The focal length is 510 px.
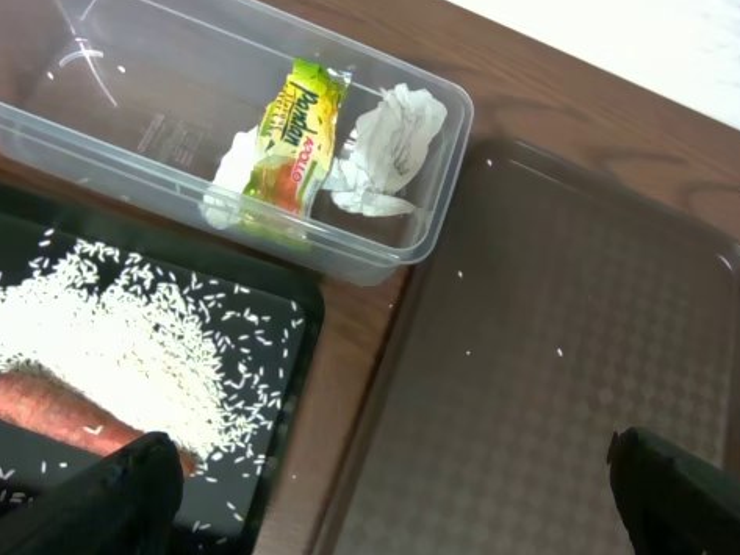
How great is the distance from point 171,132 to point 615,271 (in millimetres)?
376

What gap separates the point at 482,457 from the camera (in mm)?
359

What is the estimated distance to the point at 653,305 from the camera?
0.419 meters

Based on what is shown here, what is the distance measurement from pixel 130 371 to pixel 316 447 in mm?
133

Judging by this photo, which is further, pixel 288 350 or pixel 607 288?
pixel 607 288

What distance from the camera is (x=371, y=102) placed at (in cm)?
35.3

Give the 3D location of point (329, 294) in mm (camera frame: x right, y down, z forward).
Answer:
(-30, 13, 377)

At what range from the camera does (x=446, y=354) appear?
377 mm

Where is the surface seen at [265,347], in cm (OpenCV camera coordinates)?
(-7.3, 4.9, 35.8)

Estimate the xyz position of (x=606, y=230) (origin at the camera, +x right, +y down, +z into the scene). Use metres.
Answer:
(0.206, -0.041, 0.433)

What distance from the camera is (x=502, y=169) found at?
43.3 centimetres

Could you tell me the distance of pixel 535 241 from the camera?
16.46 inches

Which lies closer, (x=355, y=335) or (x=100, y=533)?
(x=100, y=533)

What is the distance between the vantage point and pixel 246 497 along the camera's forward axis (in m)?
0.328

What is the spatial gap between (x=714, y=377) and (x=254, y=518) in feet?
1.236

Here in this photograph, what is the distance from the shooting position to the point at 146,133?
389mm

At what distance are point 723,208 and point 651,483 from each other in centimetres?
49.4

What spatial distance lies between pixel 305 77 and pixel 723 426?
42.2 centimetres

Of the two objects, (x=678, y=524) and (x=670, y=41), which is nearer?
(x=678, y=524)

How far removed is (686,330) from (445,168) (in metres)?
0.266

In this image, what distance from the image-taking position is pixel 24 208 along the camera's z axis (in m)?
0.354

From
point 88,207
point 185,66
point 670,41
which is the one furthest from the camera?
point 670,41

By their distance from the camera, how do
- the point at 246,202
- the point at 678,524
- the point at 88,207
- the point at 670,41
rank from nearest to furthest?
1. the point at 678,524
2. the point at 246,202
3. the point at 88,207
4. the point at 670,41
